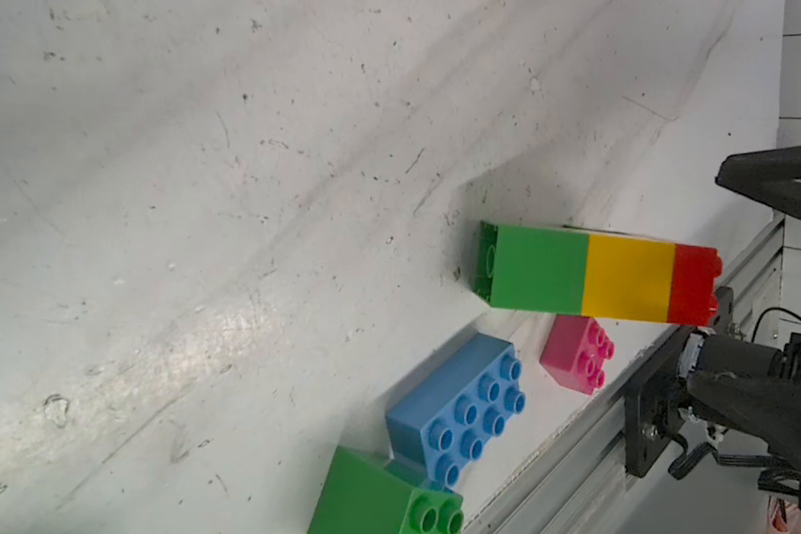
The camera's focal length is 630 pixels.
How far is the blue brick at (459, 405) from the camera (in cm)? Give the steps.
Real size ≈ 3.9 cm
Edge pixels: (428, 378), (495, 436)
Size in pixels = √((495 − 428)² + (436 − 378)²) = 89 px
Depth = focal length × real size ÷ size in pixels = 630 × 3.9 ÷ 89 = 27.6 cm
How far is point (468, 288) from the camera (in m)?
0.286
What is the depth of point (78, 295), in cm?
16.1
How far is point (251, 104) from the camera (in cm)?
19.2
